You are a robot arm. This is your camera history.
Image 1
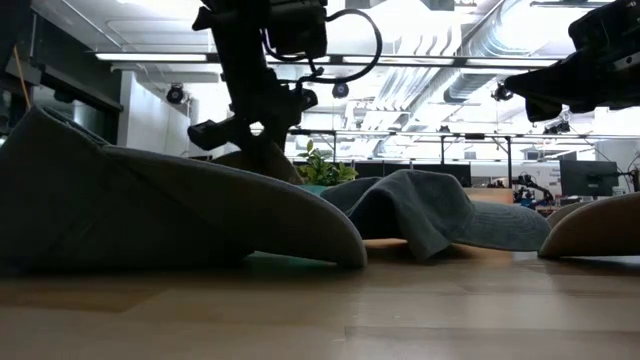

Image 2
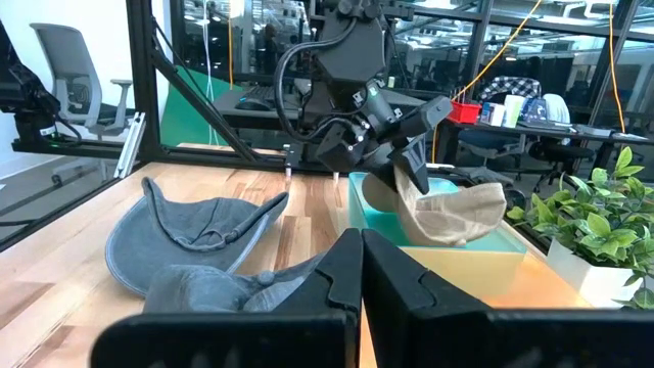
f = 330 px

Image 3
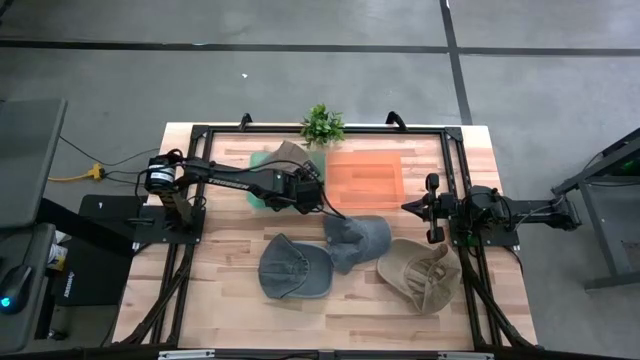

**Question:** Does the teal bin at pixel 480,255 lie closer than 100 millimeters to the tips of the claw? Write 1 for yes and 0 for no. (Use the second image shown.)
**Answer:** 0

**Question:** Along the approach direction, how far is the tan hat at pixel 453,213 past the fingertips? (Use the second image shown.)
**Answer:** 247 millimeters

